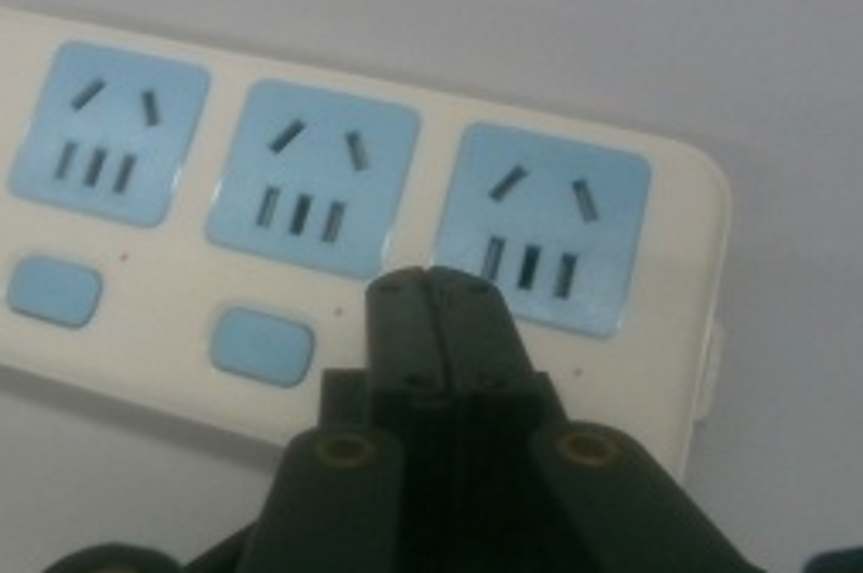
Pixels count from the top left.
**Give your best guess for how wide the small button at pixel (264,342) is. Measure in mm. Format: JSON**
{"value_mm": 11}

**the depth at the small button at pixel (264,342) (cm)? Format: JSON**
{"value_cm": 13.1}

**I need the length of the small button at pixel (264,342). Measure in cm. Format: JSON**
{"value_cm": 1.7}

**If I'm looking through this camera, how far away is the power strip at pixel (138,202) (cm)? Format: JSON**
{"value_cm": 14.0}

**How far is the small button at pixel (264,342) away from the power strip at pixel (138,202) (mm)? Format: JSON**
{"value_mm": 37}

